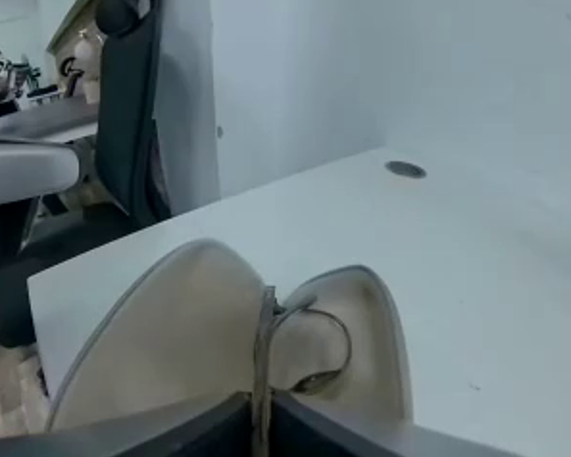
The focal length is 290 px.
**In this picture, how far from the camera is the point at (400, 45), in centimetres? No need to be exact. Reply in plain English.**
From the lens, the point at (400, 45) is about 47 cm away.

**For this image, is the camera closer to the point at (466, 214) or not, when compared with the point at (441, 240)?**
nope

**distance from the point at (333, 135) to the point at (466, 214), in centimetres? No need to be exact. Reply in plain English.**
The distance from the point at (333, 135) to the point at (466, 214) is 38 cm.

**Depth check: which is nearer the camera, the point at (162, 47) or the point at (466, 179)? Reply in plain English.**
Of the point at (162, 47) and the point at (466, 179), the camera is closer to the point at (466, 179).

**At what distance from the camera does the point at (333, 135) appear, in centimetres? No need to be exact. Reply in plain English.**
From the lens, the point at (333, 135) is about 66 cm away.

